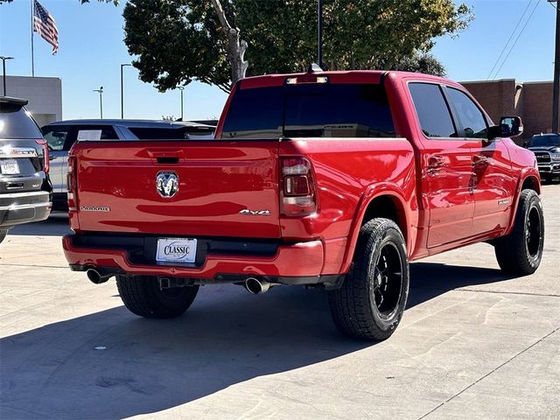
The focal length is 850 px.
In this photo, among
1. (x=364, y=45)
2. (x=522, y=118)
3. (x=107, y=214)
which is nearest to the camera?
(x=107, y=214)

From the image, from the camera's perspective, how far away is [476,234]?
8.05 m

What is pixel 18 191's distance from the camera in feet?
30.9

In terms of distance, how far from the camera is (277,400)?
4965 mm

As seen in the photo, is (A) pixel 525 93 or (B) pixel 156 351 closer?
(B) pixel 156 351

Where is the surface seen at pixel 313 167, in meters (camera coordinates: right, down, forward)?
(0.22, -0.27, 5.45)

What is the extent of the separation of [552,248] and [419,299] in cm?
423

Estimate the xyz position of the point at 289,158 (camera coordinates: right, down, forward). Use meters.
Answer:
(0.06, -0.33, 5.41)

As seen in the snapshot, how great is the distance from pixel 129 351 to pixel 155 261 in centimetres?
72

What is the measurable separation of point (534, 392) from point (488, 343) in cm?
119

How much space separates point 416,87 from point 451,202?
1.05 m

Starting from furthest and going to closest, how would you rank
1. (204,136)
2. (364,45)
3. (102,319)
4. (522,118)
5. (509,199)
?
(522,118)
(364,45)
(204,136)
(509,199)
(102,319)

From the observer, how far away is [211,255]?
5.66m

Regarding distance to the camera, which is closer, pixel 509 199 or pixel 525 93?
pixel 509 199

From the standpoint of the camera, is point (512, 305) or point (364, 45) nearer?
point (512, 305)

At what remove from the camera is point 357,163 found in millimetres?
5941

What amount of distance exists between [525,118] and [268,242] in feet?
156

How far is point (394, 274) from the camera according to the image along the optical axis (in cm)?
648

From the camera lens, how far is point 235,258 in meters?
5.56

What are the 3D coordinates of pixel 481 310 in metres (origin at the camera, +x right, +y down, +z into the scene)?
(1.76, 0.87, 7.40)

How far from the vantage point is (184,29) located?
38.8 meters

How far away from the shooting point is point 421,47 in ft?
114

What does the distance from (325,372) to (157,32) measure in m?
35.7
